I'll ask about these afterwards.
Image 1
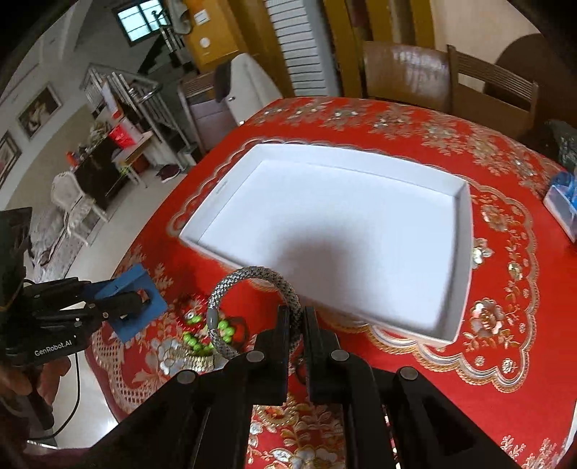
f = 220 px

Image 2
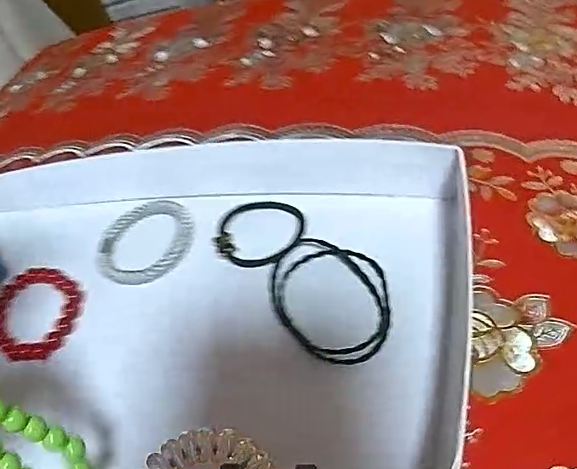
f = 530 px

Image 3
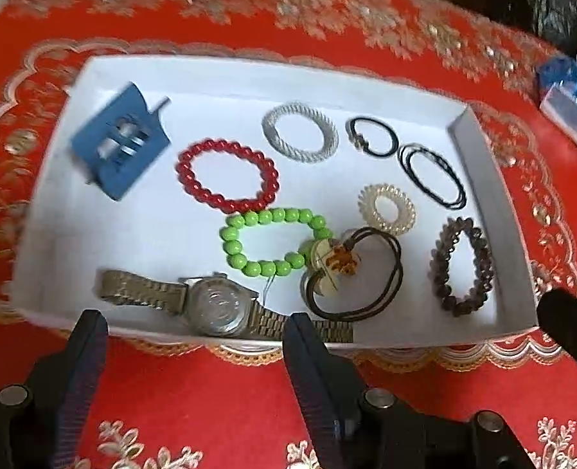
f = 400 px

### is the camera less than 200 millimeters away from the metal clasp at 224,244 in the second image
no

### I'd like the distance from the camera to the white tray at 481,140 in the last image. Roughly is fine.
320 millimeters

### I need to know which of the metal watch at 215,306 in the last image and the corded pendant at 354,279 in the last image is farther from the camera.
the corded pendant

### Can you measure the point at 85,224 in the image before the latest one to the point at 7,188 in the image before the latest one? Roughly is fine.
79 millimeters

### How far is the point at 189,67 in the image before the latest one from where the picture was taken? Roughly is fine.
433 millimeters

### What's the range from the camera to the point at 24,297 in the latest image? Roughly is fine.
179 millimeters

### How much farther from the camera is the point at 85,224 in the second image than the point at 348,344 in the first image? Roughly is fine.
120 millimeters

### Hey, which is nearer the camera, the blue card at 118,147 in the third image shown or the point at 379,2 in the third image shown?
the blue card at 118,147 in the third image shown

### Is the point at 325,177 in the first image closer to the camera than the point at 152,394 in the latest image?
no

